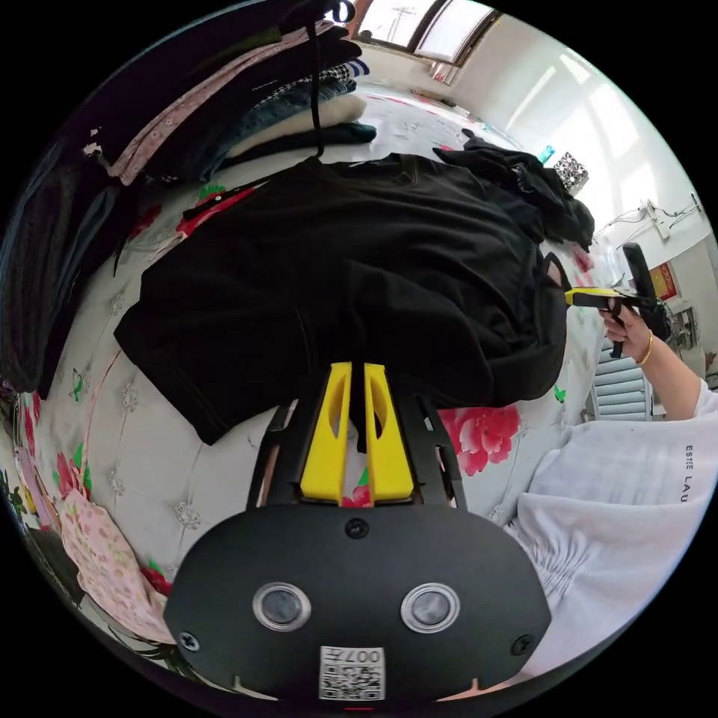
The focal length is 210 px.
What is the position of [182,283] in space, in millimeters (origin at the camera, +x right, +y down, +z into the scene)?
(-224, -102, 197)

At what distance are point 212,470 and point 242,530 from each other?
0.669 feet

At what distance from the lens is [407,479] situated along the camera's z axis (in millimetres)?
65

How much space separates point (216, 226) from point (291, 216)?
114 millimetres

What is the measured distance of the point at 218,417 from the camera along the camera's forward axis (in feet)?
0.612

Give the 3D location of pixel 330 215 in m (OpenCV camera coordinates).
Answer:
(-0.041, -0.201, 0.241)

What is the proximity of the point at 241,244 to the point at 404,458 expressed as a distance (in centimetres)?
29.3

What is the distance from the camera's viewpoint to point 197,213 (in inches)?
9.13

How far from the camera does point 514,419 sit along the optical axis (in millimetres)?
261

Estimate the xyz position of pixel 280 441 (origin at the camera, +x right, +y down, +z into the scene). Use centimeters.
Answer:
(-3.1, 3.0, 7.5)

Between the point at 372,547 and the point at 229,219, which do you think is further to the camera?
the point at 229,219

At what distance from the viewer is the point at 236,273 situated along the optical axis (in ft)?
0.719

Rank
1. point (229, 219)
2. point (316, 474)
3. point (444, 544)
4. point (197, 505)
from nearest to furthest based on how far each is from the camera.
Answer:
point (444, 544) < point (316, 474) < point (197, 505) < point (229, 219)

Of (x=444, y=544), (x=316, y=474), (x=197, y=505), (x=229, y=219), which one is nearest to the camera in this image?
(x=444, y=544)

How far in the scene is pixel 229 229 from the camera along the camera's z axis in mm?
219

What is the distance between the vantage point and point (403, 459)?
0.234ft

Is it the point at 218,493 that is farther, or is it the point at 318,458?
the point at 218,493

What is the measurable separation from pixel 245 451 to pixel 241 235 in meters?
0.266

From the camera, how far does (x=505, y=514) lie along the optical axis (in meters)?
0.224

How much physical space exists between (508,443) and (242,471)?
1.163ft

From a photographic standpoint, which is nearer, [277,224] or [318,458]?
[318,458]

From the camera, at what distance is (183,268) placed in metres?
0.203

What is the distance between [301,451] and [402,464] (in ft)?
0.121
